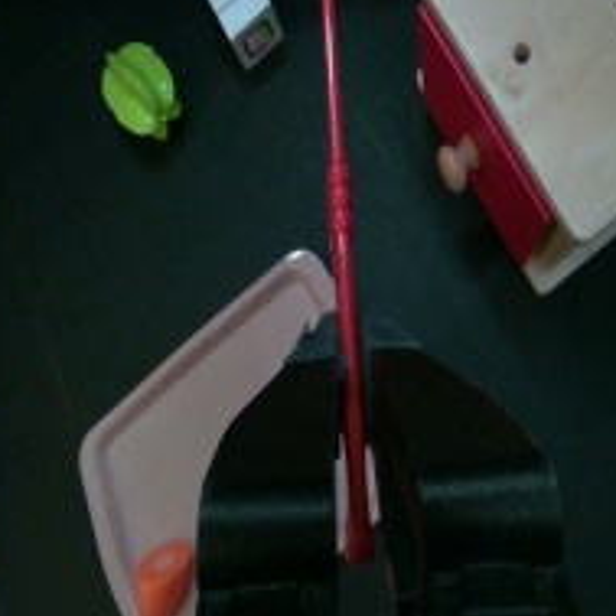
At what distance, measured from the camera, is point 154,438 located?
387mm

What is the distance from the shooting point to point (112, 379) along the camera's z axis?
0.405m

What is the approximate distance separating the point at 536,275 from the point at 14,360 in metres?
0.405

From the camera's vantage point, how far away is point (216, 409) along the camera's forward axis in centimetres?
37.9

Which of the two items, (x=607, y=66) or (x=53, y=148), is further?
(x=53, y=148)

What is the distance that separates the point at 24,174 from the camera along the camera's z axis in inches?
17.79

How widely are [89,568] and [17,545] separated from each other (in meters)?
0.065

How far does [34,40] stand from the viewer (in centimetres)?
46.9

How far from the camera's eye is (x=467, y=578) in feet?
0.236

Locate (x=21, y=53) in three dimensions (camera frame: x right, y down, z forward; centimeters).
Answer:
(-26.5, -17.6, 47.0)

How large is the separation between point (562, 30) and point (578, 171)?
0.056 meters

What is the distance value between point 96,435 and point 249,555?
35.3cm

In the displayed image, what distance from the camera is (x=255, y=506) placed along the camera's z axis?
74 mm

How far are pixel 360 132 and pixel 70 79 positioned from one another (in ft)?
0.873

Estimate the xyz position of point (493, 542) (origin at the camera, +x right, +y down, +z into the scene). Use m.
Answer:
(0.026, 0.025, 0.072)

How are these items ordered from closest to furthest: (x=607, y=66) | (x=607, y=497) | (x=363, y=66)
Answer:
(x=607, y=66), (x=607, y=497), (x=363, y=66)

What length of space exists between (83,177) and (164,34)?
4.53 inches

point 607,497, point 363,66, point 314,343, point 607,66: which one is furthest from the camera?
point 363,66

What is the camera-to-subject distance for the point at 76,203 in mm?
434

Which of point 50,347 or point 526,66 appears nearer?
point 526,66

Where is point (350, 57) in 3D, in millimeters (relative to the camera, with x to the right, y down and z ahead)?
(33, -146, 390)

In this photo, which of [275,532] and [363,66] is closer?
[275,532]

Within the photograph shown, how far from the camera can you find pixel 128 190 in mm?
422
